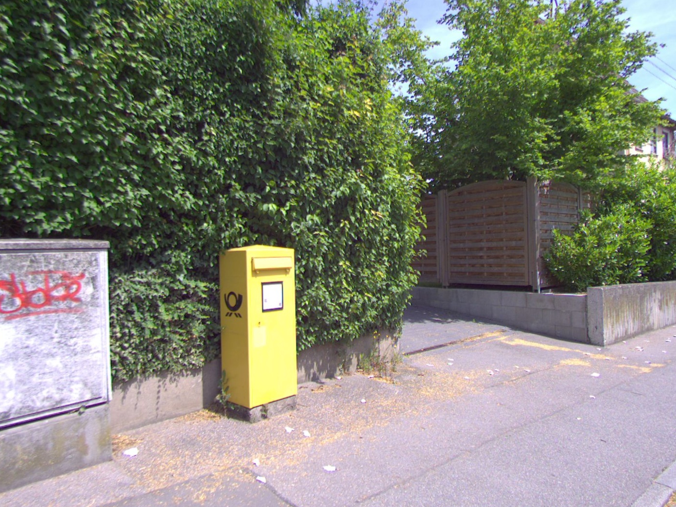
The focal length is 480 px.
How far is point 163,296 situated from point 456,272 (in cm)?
736

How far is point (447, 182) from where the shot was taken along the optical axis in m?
10.4

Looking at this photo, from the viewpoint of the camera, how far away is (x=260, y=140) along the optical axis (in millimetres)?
3967

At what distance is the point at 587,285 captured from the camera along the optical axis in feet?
29.2

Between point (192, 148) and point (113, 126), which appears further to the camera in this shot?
point (192, 148)

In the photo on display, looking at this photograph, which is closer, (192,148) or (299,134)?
(192,148)

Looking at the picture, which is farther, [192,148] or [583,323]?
[583,323]

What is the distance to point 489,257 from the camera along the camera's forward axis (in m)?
9.37

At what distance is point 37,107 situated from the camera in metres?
2.83

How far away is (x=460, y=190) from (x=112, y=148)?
779 centimetres

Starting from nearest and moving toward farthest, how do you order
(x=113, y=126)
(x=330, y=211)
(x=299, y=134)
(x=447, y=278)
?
(x=113, y=126) → (x=299, y=134) → (x=330, y=211) → (x=447, y=278)

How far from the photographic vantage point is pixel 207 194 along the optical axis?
385cm

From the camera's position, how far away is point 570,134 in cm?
1042

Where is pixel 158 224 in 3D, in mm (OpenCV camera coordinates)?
(-1457, -227, 3871)

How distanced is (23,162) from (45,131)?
9.0 inches

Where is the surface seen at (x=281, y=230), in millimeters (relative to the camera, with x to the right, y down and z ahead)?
(-510, -204, 4329)

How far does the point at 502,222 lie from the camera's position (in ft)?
29.9

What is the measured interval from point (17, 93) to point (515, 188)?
8.00 meters

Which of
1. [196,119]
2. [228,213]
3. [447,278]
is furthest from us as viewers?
[447,278]

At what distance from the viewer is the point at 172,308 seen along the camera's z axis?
146 inches

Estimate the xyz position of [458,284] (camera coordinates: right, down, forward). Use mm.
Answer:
(2577, 630, 10494)

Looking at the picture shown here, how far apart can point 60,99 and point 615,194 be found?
11.0 m

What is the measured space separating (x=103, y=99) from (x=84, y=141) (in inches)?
11.3
